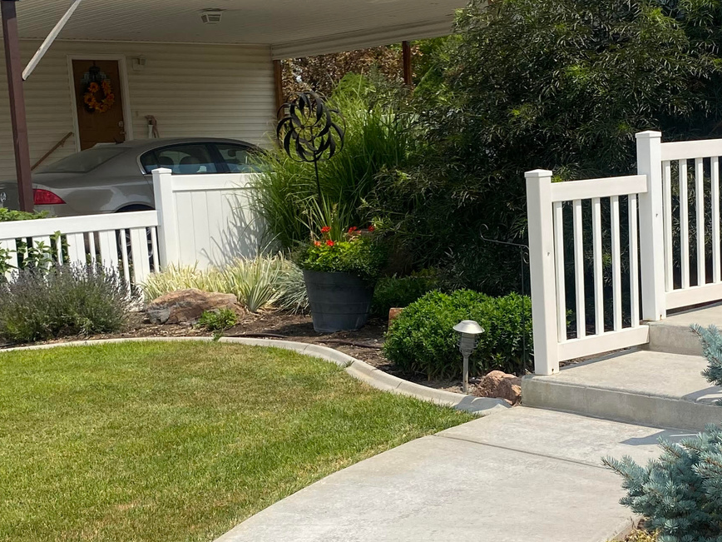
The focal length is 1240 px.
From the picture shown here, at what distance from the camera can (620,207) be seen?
771 cm

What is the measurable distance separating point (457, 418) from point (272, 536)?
206cm

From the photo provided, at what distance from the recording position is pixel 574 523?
15.3 feet

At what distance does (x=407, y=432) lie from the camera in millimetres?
6359

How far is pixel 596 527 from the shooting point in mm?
4592

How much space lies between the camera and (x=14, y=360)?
9117 mm

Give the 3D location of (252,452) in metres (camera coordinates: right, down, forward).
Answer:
(-0.53, 0.89, 6.10)

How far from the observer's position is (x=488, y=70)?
916 cm

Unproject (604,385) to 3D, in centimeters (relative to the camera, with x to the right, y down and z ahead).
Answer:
(127, 60, 639)

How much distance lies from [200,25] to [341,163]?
8800 millimetres

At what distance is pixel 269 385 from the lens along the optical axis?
775cm

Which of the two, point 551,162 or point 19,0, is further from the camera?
point 19,0

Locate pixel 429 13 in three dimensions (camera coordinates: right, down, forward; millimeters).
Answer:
(1019, -3721, 18310)

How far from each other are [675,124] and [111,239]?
16.8 ft

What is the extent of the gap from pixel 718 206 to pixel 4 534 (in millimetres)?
4566

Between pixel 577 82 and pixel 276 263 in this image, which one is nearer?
pixel 577 82

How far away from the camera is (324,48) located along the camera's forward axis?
21527 millimetres

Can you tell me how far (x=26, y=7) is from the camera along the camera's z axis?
1597 cm

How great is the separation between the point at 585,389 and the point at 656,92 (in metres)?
3.19

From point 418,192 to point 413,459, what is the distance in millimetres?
3963

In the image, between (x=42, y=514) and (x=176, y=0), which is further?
(x=176, y=0)

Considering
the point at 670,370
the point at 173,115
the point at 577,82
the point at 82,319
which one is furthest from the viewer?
the point at 173,115

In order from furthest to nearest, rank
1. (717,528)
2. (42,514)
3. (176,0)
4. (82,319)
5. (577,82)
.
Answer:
1. (176,0)
2. (82,319)
3. (577,82)
4. (42,514)
5. (717,528)
